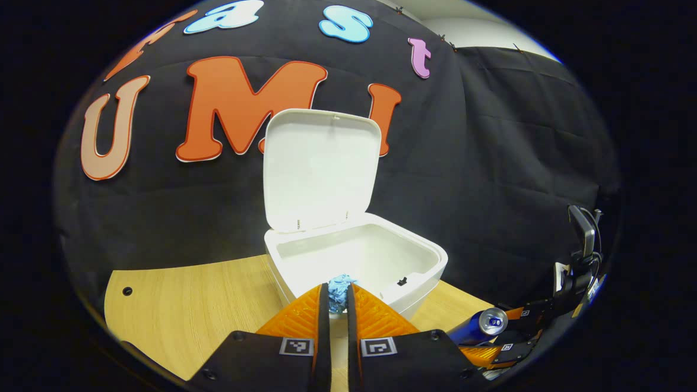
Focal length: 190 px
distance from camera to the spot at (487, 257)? The spot at (487, 257) sits about 0.491 m away.
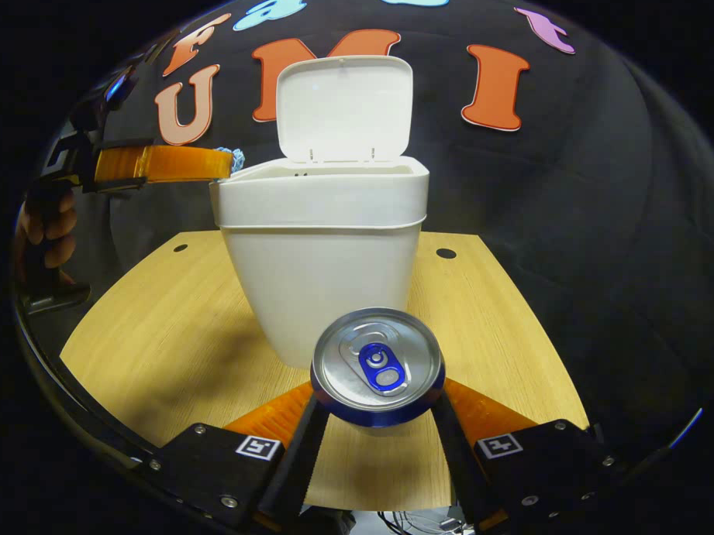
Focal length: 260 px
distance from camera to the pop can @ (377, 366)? The pop can @ (377, 366) sits about 0.101 m away.
